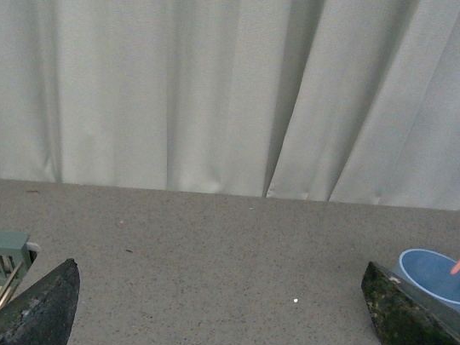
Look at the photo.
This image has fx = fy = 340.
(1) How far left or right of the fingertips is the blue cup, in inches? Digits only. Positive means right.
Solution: +10.8
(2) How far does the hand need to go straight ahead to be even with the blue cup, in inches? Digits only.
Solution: 9.2
